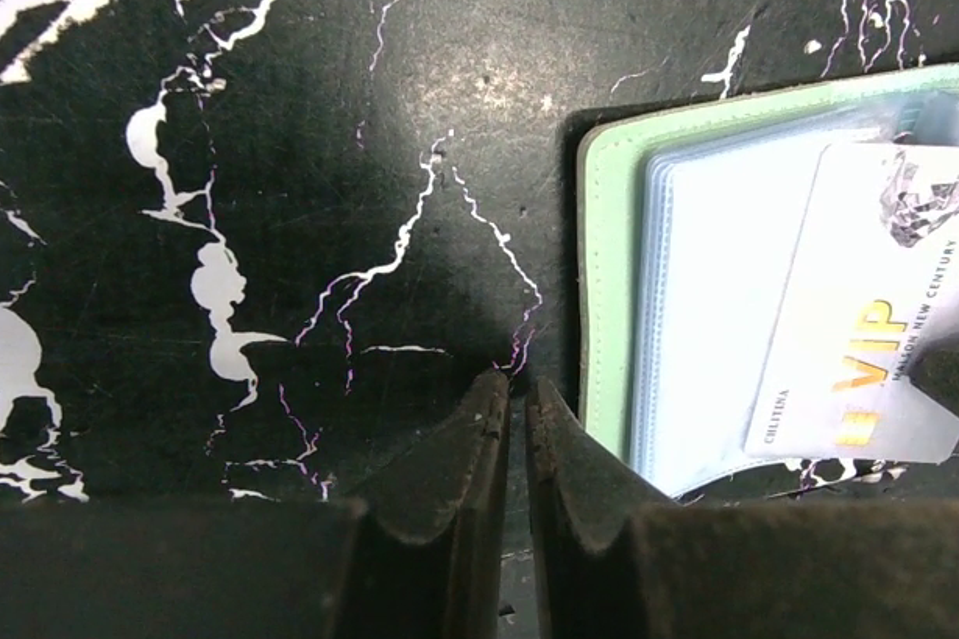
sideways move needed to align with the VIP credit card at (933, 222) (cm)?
8.6 centimetres to the right
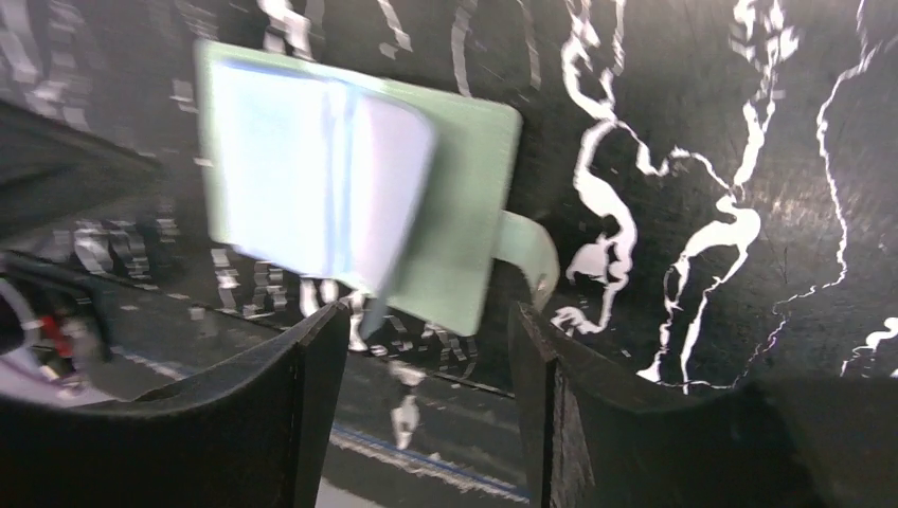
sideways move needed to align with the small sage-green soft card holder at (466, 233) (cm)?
1.6 centimetres to the right
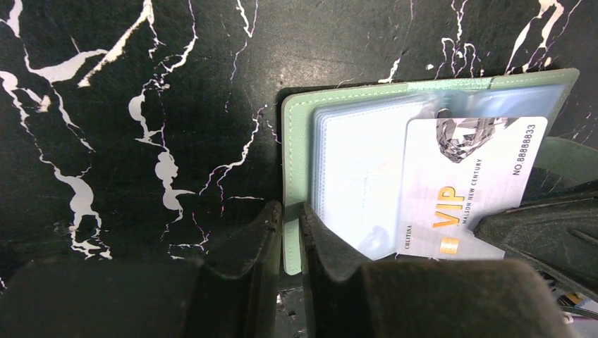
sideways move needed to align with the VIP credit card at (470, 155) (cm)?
8.2 centimetres to the right
